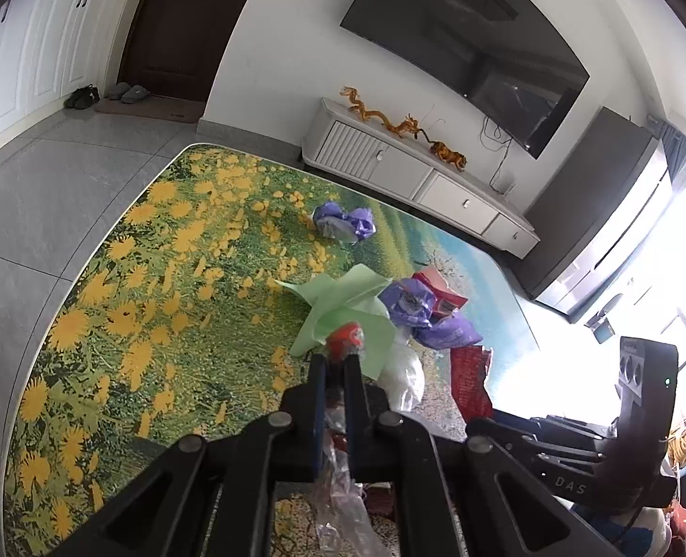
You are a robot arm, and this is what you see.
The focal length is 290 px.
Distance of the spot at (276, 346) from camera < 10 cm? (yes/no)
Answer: no
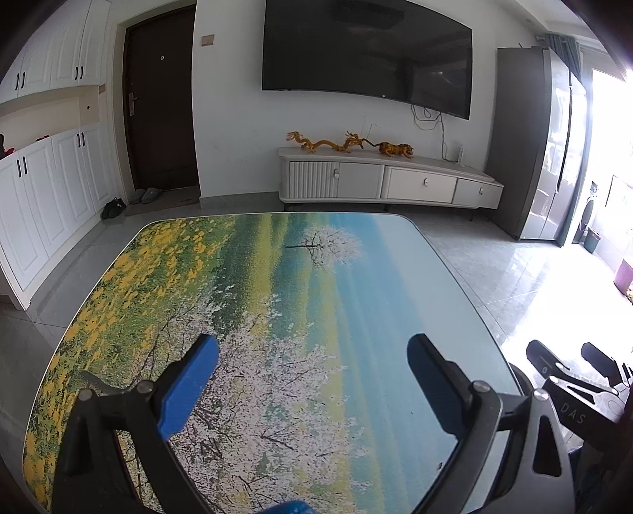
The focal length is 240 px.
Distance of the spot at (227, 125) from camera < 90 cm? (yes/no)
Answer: no
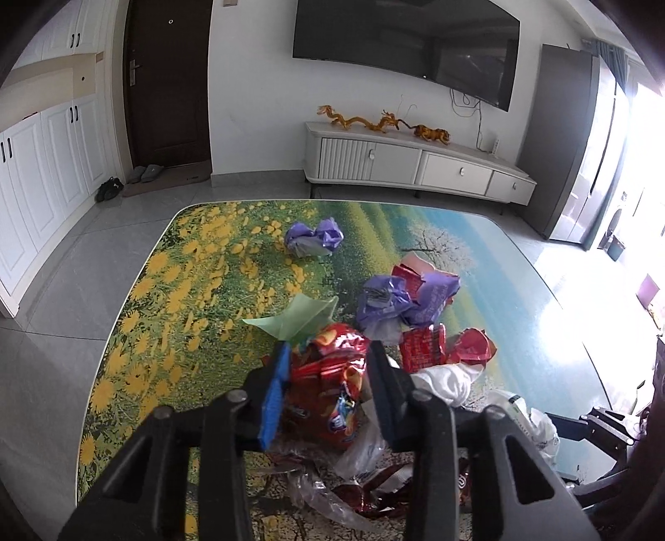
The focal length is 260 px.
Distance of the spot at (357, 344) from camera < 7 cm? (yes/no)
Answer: no
